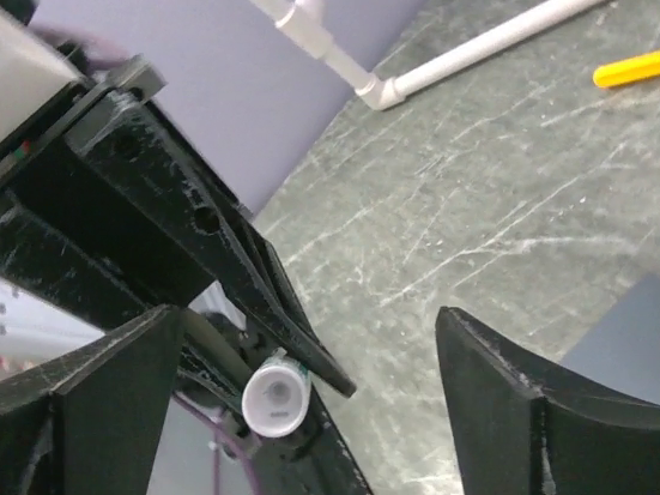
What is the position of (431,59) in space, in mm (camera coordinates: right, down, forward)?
(133, -246, 679)

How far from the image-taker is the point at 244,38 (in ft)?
2.237

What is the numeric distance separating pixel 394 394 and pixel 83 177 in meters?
0.414

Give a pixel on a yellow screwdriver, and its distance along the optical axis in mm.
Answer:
(646,65), 450 mm

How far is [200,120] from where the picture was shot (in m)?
0.714

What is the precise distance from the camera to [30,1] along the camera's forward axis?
19.4cm

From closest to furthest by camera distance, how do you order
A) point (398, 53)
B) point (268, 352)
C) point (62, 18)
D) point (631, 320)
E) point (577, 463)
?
point (577, 463) → point (268, 352) → point (631, 320) → point (62, 18) → point (398, 53)

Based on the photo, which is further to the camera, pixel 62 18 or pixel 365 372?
pixel 62 18

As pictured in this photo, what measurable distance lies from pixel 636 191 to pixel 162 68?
0.551 meters

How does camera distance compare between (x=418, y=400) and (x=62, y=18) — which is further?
(x=62, y=18)

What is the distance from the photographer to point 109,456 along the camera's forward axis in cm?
10.0

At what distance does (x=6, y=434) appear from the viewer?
0.069 m

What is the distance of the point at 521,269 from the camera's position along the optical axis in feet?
1.547

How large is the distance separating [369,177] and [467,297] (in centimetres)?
23.2

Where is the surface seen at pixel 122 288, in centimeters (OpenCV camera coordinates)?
(-6.5, 1.3, 16.1)

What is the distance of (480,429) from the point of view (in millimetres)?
108

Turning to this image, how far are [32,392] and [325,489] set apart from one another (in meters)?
0.483

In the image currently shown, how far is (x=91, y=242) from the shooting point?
0.537 ft
